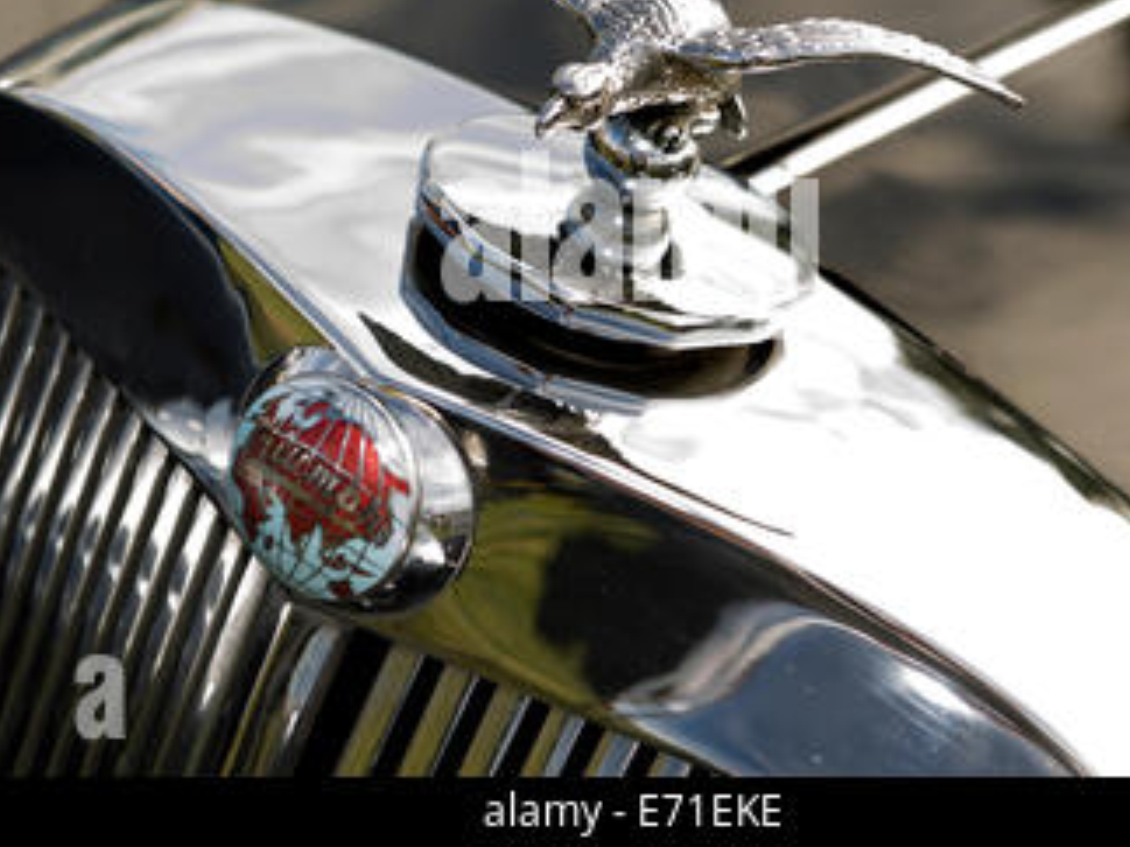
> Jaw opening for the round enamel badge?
About 0.055 m.
